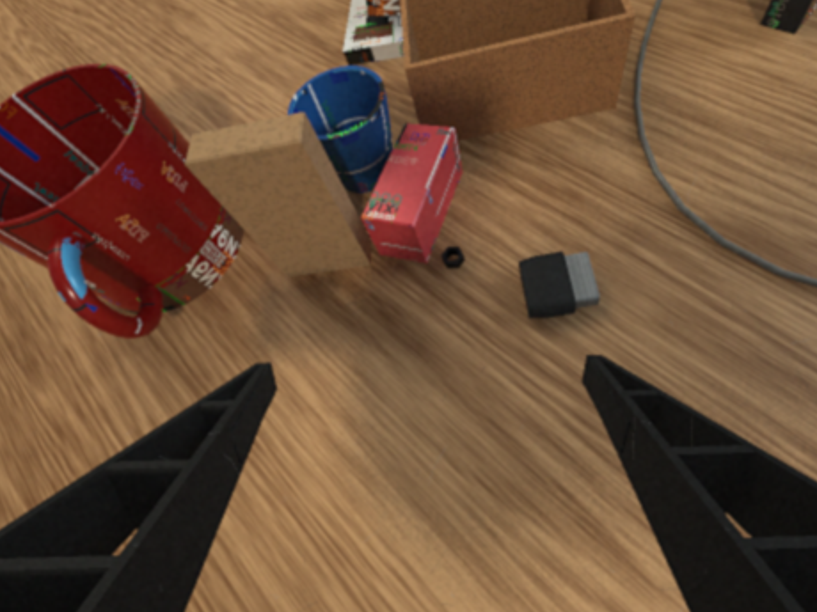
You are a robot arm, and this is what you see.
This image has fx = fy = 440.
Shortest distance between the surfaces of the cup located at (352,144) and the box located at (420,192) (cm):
0.7cm
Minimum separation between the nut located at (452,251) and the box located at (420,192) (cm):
0.7cm
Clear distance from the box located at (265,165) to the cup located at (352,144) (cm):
2.6cm
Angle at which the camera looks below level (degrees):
59°
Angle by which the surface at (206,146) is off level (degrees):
0°
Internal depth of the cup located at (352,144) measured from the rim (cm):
4.1cm
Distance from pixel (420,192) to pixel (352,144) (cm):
4.2cm
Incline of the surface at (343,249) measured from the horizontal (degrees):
90°
